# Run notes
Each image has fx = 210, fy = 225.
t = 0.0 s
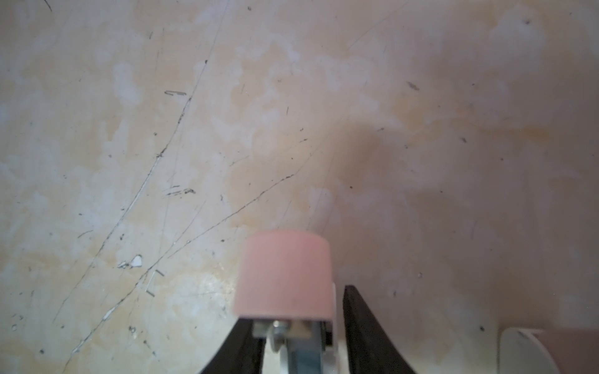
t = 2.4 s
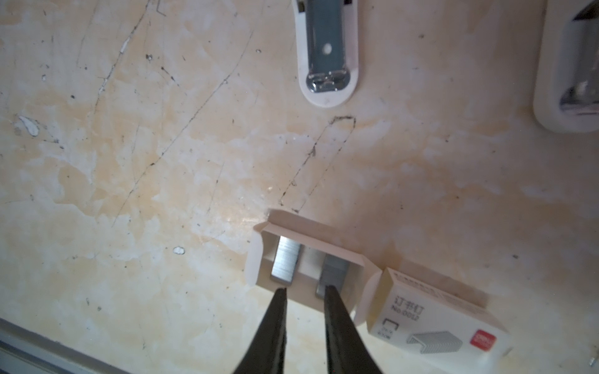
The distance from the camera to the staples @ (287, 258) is 4.5 inches.
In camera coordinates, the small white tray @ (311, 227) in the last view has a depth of 4.6 inches.
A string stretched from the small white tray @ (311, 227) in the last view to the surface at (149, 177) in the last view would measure 4.1 inches.
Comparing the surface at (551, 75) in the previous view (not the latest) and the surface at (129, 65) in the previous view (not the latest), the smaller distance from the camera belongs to the surface at (551, 75) in the previous view (not the latest).
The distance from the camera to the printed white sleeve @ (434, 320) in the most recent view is 3.8 inches.
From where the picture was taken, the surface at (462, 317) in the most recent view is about 3.7 inches away.
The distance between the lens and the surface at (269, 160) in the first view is 4.3 inches.
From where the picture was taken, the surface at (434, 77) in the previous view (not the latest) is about 4.0 inches away.
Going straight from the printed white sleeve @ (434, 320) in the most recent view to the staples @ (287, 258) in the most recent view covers 2.9 inches.
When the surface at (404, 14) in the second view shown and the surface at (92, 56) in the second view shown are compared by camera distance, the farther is the surface at (92, 56) in the second view shown.
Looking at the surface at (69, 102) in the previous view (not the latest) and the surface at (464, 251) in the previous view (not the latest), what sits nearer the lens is the surface at (464, 251) in the previous view (not the latest).
